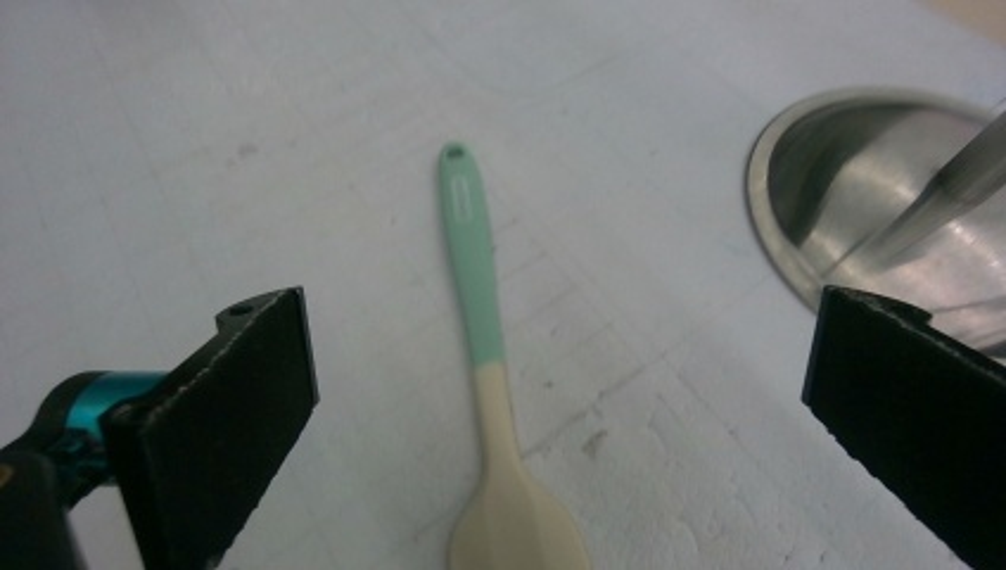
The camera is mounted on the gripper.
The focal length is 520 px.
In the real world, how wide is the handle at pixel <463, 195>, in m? about 0.016 m
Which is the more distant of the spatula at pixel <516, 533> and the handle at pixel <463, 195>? the handle
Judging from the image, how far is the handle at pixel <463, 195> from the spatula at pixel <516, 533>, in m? about 0.130 m
